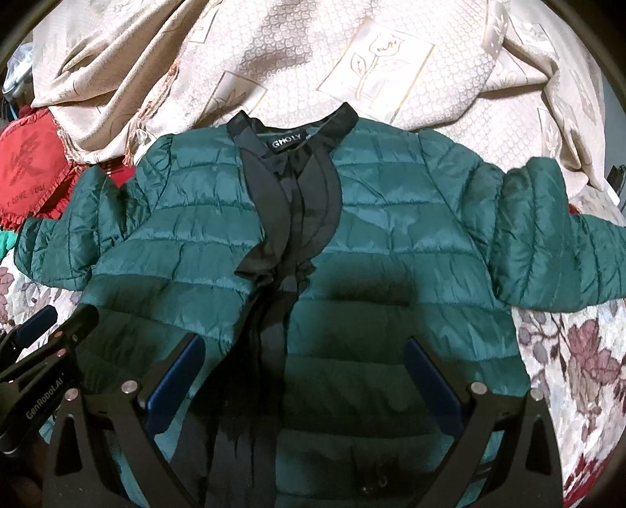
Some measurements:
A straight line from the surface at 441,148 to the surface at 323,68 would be 205 millimetres long.
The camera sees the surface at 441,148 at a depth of 213 millimetres.
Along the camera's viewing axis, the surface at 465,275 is 166 millimetres out.
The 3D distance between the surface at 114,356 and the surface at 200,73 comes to 356 millimetres.
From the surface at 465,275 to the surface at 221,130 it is 311 millimetres.
